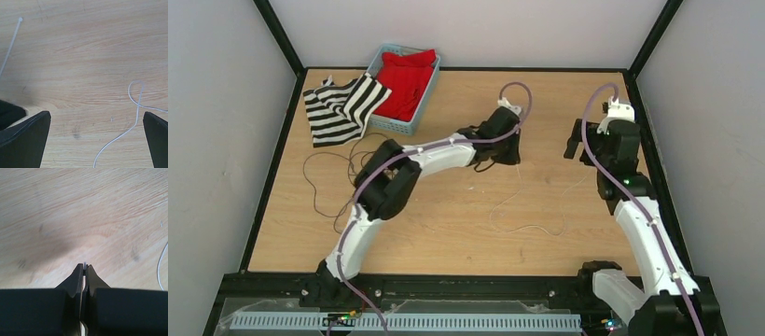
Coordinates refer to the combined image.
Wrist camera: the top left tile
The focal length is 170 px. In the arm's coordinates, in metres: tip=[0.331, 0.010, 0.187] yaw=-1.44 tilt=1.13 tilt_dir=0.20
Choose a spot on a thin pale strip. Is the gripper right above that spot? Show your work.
Thin pale strip: at (5, 59)
Spot straight below the gripper: (116, 126)
Gap right in the image ≈ -0.242 m
Gap up in the image ≈ 0.146 m
Image right, in the arm's axes = (cos(yaw), sin(yaw)) = (cos(-1.44), sin(-1.44)) = (0.130, -0.991)
Image up, in the arm's axes = (-sin(yaw), cos(yaw)) = (0.991, 0.130)
Move = gap right × image right + gap up × image up = -0.242 × (0.130, -0.991) + 0.146 × (0.991, 0.130) = (0.113, 0.259) m
New position = tip + move = (0.331, 0.010) + (0.113, 0.259) = (0.444, 0.269) m
Distance to move = √(0.113² + 0.259²) = 0.283 m
Lined up (within 0.02 m)? 0.283 ≥ 0.02, so no
